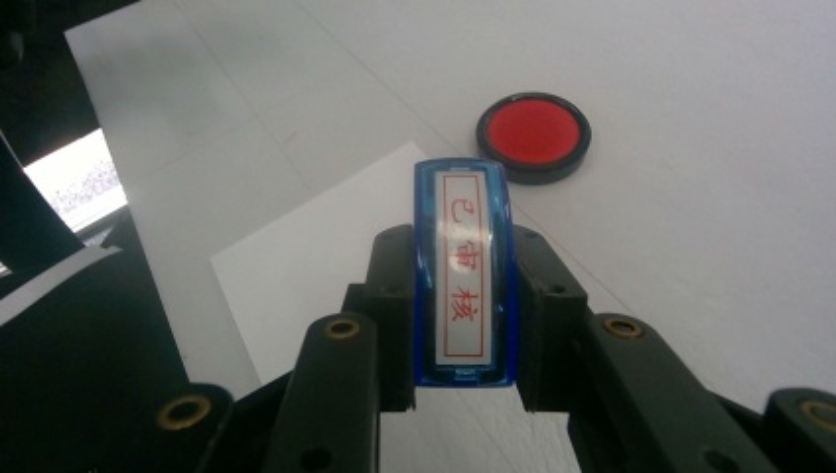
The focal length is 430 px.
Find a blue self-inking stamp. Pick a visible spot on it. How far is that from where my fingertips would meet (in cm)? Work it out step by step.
Where the fingertips would meet: pixel (451, 260), depth ≈ 11.2 cm
Blue self-inking stamp: pixel (466, 265), depth ≈ 9.1 cm
Ahead = object depth − fingertip depth = 9.1 − 11.2 = -2.1 cm
Right of the fingertips ≈ 0.2 cm
Down from the fingertips ≈ 0.0 cm
Total distance = √(ahead² + right² + down²) = √((-2.1)² + 0.2² + 0.0²) = 2.1 cm
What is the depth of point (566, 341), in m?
0.077
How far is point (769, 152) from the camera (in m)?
0.248
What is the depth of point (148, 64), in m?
0.378
